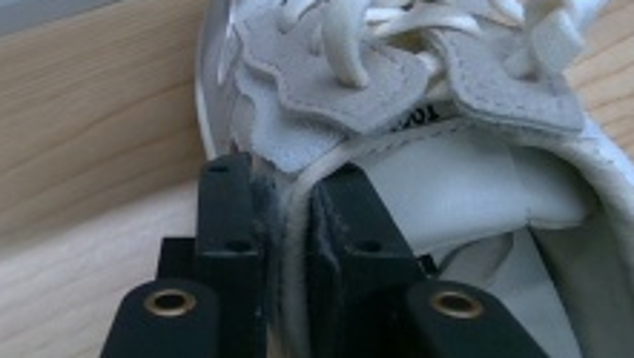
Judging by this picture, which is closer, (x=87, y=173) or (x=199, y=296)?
(x=199, y=296)

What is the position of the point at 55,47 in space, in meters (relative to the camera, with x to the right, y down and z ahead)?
(-0.083, -0.042, 0.188)

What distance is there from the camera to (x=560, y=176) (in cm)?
10.4

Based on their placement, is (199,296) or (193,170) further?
(193,170)

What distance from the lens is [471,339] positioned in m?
0.069

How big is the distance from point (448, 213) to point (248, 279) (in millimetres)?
37

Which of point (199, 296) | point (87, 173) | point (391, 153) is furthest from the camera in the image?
point (87, 173)

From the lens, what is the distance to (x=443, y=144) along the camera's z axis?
100mm

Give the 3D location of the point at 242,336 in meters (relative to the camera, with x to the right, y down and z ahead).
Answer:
(-0.010, 0.020, 0.079)

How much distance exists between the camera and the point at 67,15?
0.637 ft

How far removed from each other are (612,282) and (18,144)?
0.151 m

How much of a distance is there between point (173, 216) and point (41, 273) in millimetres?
39

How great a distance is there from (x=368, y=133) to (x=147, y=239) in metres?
0.094

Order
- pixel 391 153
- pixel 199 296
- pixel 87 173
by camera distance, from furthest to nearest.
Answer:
pixel 87 173 > pixel 391 153 > pixel 199 296

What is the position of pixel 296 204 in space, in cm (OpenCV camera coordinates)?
(-0.3, 0.4, 9.4)

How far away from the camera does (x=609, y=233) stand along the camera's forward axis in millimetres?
105

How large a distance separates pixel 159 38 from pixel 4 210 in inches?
2.89

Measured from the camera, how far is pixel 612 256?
0.342 feet

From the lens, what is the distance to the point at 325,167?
9.5 cm

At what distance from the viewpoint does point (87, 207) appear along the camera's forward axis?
0.551 feet

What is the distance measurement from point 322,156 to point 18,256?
0.348ft

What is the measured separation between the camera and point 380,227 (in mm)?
83
